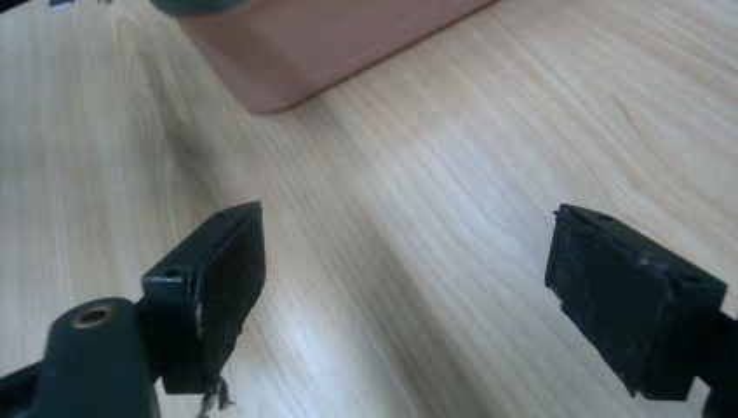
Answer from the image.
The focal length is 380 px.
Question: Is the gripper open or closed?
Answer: The gripper is open, with a wide gap between its fingers.

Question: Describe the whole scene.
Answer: Two dark gripper fingers reach in from the left and right over a light wood-grain surface. Beyond them, at the top of the view, is part of a pinkish container. The surface between the fingers is bare.

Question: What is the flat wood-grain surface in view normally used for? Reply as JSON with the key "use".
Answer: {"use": "putting things on and working at"}

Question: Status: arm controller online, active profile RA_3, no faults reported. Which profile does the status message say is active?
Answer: RA_3

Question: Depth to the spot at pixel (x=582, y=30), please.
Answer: 22.8 centimeters

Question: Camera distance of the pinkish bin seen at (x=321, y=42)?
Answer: 20.3 centimeters

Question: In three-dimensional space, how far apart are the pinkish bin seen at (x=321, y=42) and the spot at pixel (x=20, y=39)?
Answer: 28.6 centimeters

